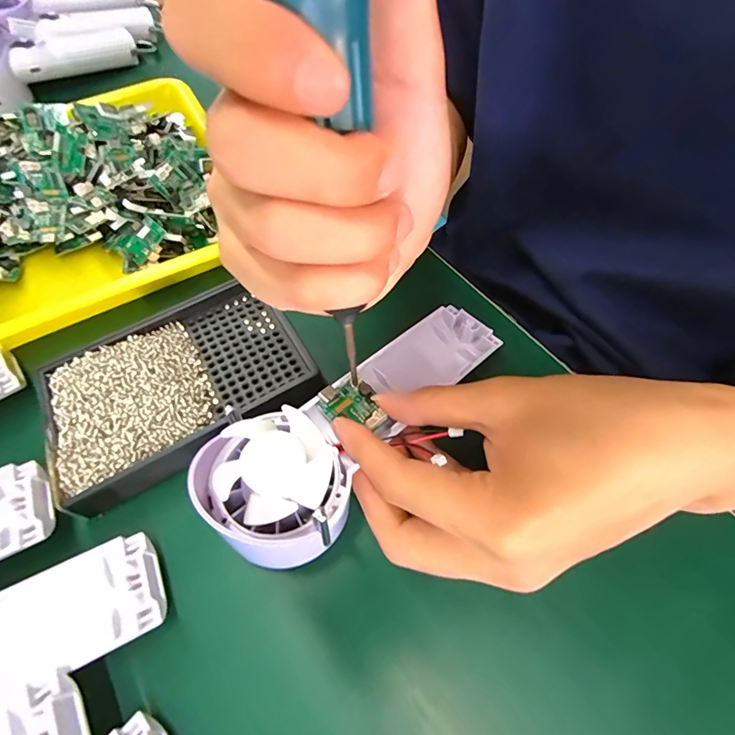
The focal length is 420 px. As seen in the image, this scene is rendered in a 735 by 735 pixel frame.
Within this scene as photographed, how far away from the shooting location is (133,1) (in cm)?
48.8

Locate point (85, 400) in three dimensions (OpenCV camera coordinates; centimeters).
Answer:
(-14.9, 1.8, 22.0)

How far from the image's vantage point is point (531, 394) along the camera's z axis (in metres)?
0.165

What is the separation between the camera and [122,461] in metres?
0.206

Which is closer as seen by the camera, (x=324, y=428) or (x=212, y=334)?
(x=324, y=428)

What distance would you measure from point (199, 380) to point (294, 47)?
0.179m

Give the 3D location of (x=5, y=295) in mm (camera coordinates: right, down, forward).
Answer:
(-251, -50, 288)

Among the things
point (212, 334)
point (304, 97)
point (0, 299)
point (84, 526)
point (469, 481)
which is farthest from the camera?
point (0, 299)

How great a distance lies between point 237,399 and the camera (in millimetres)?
229

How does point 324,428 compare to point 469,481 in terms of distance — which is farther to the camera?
point 324,428

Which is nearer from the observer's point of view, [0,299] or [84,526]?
[84,526]

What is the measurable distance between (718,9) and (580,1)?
0.055 meters

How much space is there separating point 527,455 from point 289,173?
0.383ft

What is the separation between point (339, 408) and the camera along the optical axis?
0.208 metres

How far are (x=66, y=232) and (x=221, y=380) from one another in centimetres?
17.8

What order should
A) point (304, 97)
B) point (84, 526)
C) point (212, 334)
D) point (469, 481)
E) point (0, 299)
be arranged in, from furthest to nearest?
point (0, 299) → point (212, 334) → point (84, 526) → point (469, 481) → point (304, 97)

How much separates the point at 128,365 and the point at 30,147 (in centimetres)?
20.1

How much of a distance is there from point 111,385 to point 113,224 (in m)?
0.134

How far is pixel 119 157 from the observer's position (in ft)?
1.009

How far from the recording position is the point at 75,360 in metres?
0.235

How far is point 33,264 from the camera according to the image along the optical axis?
0.300m

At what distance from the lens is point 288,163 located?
4.16 inches

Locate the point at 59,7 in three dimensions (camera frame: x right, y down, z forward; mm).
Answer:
(-335, -393, 453)
